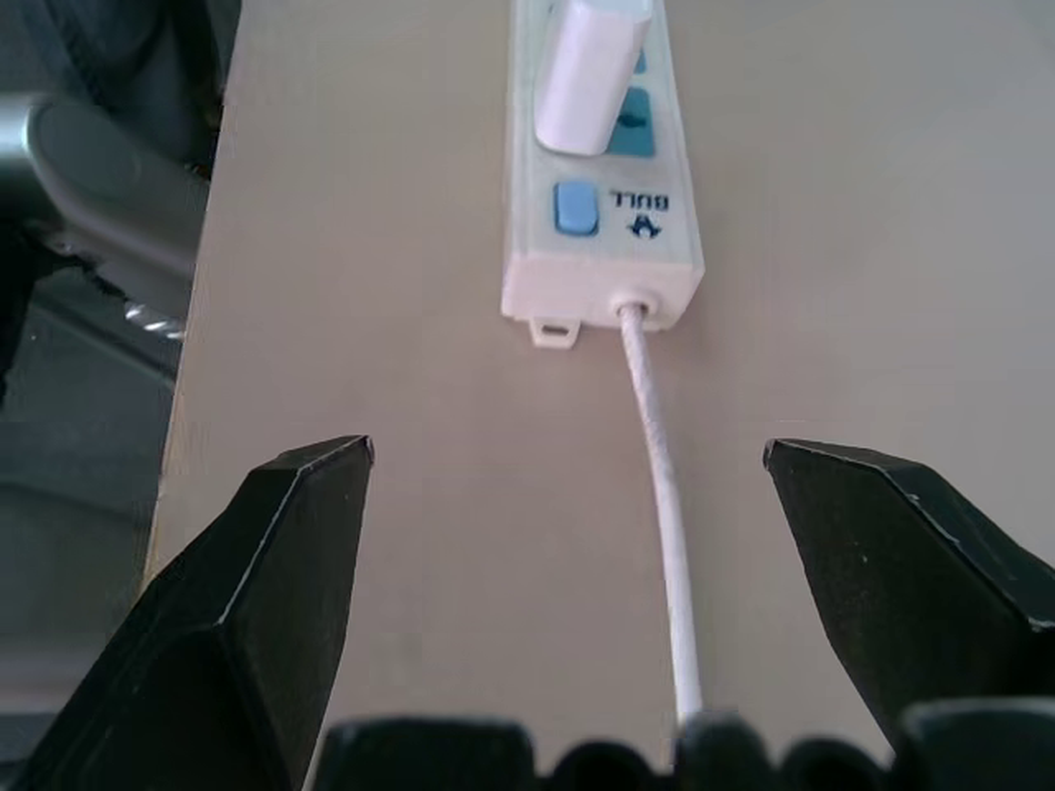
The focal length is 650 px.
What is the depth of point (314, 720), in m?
0.07
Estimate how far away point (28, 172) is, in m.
0.34
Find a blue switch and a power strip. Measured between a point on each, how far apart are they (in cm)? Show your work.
Blue switch: pixel (572, 196), depth ~ 19.7 cm
Power strip: pixel (602, 231), depth ~ 19.6 cm
Gap in the image plane ~ 1.4 cm
Depth gap = 19.7 - 19.6 = 0.1 cm
Total distance = sqrt(gap in the image plane**2 + depth gap**2) = sqrt(1.4**2 + 0.1**2) = 1.4 cm
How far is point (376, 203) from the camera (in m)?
0.24
